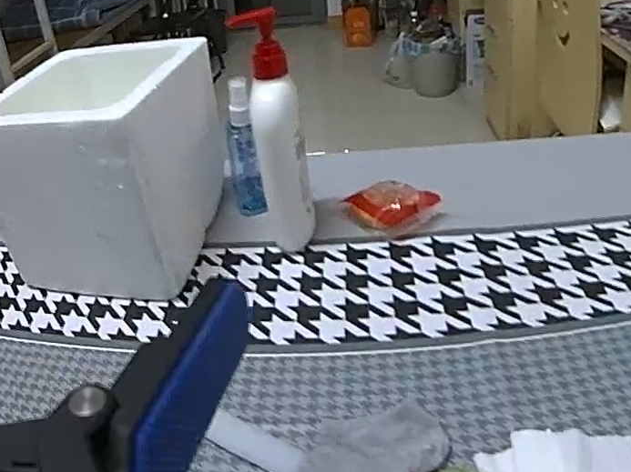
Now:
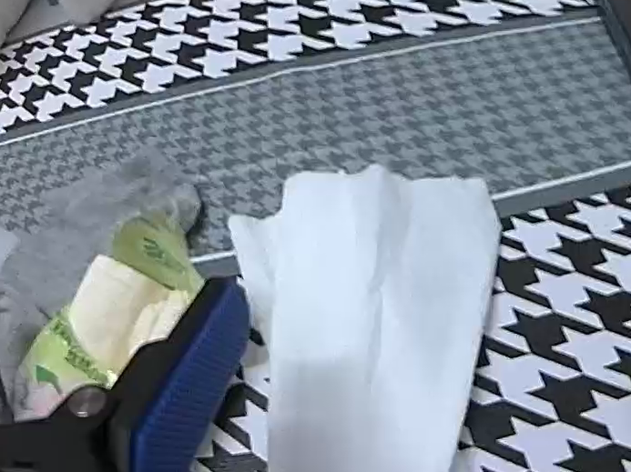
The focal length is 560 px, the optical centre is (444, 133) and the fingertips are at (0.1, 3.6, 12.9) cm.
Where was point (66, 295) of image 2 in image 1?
out of view
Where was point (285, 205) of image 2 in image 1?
[513, 448]
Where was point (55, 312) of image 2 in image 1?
out of view
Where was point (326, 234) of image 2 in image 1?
out of view
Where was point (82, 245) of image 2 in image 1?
[370, 466]
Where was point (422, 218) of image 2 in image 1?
[600, 461]
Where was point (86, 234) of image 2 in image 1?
[372, 458]
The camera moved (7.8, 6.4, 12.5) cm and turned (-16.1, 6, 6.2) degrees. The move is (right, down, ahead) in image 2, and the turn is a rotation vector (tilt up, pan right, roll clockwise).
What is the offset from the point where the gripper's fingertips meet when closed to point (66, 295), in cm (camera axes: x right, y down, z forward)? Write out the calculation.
In image 1: out of view, so can't triangulate
Depth ~ 14.5 cm
Right of the camera ~ -12.3 cm
Down from the camera ~ 5.2 cm
Offset = (right, down, depth) - fingertips = (-12.3, 5.2, 14.5) - (0.1, 3.6, 12.9) = (-12.4, 1.6, 1.6) cm
Is that point where the fingertips would close? no
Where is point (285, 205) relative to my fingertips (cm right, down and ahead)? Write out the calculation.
In image 1: (513, 448)
Lens distortion: too large to triangulate
Depth ~ 18.7 cm
Right of the camera ~ -5.5 cm
Down from the camera ~ 2.5 cm
Offset = (right, down, depth) - fingertips = (-5.5, 2.5, 18.7) - (0.1, 3.6, 12.9) = (-5.6, -1.1, 5.8) cm
Is that point where the fingertips would close? no
